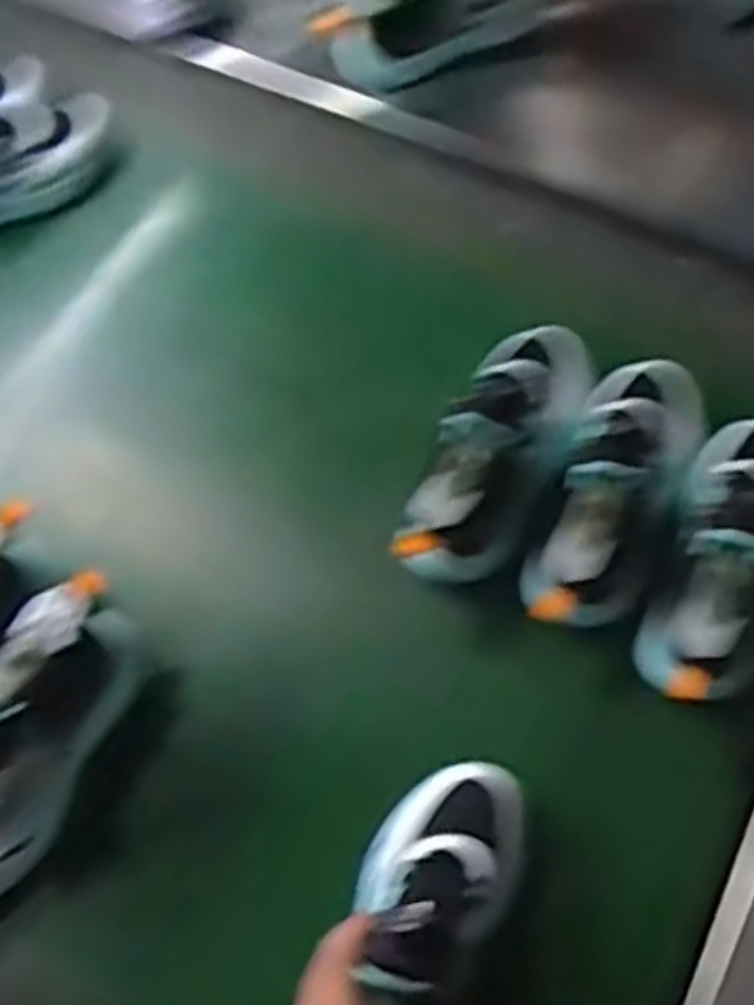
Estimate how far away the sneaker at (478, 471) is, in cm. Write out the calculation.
Edge pixels: (558, 325), (430, 581)
True size across the view ≈ 20.8 cm
Size in pixels = sqrt((558 - 430)^2 + (581 - 325)^2) = 286 px
Focal length ≈ 1040 px
Depth = focal length * true size / size in pixels = 1040 * 20.8 / 286 = 75.6 cm
